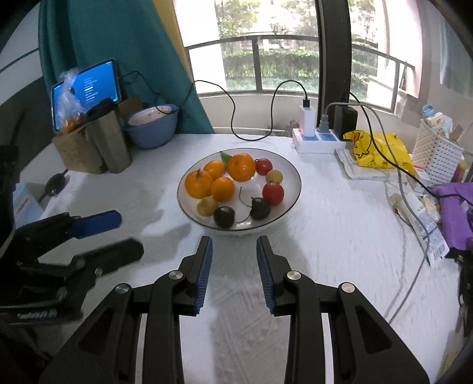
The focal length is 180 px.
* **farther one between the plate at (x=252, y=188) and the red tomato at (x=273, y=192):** plate
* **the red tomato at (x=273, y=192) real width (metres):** 0.028
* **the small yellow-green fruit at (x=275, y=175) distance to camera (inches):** 10.4
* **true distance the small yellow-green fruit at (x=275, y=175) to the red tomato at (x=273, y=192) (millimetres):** 42
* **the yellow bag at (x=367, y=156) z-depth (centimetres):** 23.8
